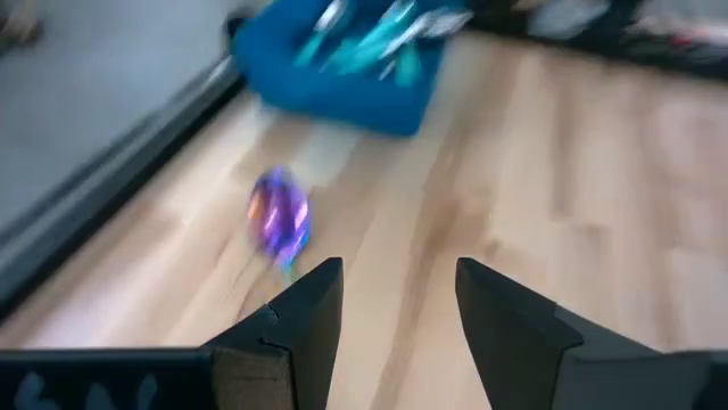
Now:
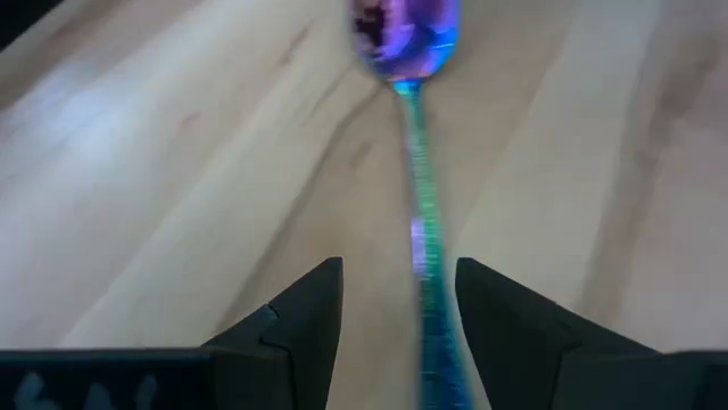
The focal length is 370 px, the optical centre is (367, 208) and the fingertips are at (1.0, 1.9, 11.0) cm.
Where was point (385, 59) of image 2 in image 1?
[272, 245]
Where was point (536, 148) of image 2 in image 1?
[358, 283]
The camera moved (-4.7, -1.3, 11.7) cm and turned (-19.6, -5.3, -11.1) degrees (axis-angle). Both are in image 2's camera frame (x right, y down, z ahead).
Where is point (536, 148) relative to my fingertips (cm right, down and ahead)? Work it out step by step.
In image 1: (358, 283)
Lens distortion: small
With the camera's turn undone = (358, 283) rotated by (19.6, 5.3, 11.1) degrees = (390, 156)
Parallax in x = 390 - 536 = -146 px
Pixels from centre = 390 - 367 = 23 px
Depth = (focal length · move right - pixels from centre · move ahead) / parallax = (370 · (-4.7) - 23 · 11.7) / (-146) = (-1739 - 269.1) / (-146) = -2008.1 / (-146) = 13.8 cm
Right of the camera = (x - centre x) · depth / focal length = (536 - 367) · 13.8 / 370 = 6.3 cm
Down from the camera = (y - centre y) · depth / focal length = (148 - 208) · 13.8 / 370 = -2.2 cm
Offset = (right, down, depth) - fingertips = (6.3, -2.2, 13.8) - (1.0, 1.9, 11.0) = (5.3, -4.1, 2.8) cm
Is that point where the fingertips would close? no
